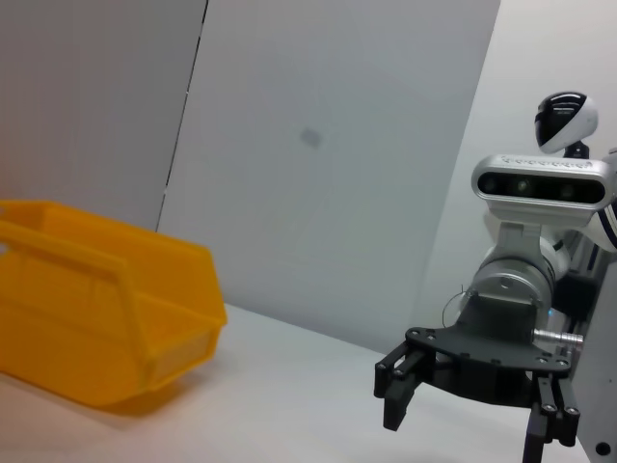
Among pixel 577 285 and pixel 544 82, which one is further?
pixel 544 82

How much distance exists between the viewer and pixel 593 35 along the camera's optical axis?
2.254 metres

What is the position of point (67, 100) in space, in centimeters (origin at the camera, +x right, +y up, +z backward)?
(-24.8, 14.1, -62.8)

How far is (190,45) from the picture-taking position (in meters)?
0.850

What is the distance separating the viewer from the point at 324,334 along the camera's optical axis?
2.785 ft

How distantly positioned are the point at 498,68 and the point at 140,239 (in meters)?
2.098

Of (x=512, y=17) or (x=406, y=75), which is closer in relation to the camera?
(x=406, y=75)

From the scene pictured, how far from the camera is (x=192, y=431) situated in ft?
1.493

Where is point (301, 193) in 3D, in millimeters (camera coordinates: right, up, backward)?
(-1, 58, -848)

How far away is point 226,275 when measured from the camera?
87.7 cm

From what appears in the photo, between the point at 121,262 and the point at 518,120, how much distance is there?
2199mm

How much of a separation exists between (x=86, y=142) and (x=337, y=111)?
1.123 ft

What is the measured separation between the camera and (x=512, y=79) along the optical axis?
232.4 centimetres

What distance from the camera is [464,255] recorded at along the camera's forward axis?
2.404 m

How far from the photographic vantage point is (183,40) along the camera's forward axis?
826 mm

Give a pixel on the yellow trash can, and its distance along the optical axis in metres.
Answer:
[95,317], 0.436 metres

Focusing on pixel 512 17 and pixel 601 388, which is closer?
pixel 601 388

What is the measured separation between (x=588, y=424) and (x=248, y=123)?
155.2 centimetres
